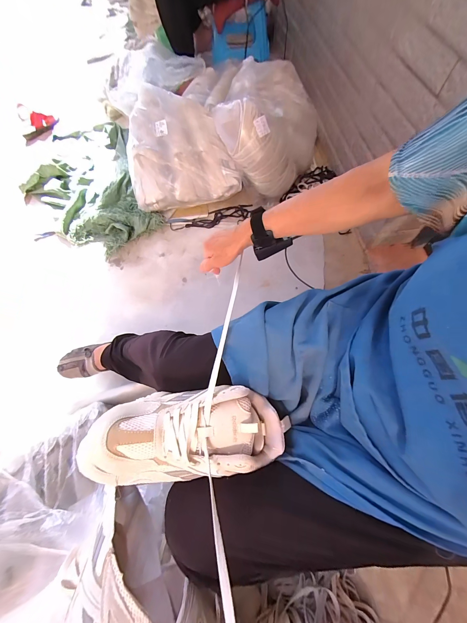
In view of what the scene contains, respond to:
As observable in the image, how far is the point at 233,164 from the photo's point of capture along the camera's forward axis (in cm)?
96.4

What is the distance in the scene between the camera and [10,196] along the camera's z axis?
128.7 cm

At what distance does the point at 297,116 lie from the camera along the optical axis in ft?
3.114

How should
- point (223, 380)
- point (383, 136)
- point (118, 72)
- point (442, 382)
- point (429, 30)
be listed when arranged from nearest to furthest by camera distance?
point (442, 382)
point (223, 380)
point (429, 30)
point (383, 136)
point (118, 72)

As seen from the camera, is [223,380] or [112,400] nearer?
[223,380]

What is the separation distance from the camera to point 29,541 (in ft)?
1.253

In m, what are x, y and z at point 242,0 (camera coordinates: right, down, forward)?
(0.048, -1.668, 1.360)

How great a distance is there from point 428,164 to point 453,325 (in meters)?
0.154

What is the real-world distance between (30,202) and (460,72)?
1564 mm

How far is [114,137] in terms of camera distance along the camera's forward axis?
4.300ft

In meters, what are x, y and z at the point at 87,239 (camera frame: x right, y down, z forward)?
(-0.586, -0.291, 1.019)

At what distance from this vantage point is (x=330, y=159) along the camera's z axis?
1077mm

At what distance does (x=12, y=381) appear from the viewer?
2.577ft

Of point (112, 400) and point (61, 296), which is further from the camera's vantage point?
point (61, 296)

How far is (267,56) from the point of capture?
5.680 feet

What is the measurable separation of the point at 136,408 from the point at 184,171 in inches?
36.01

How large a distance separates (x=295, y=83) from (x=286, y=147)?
266 mm

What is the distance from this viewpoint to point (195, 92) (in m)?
1.125

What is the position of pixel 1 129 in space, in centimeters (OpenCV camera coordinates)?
(-144.7, -113.2, 157.7)

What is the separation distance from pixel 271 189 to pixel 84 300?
0.807m

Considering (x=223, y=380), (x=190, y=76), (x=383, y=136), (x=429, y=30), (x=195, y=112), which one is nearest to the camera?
(x=223, y=380)

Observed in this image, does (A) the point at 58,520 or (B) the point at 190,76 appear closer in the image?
(A) the point at 58,520

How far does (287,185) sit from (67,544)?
1.149 m
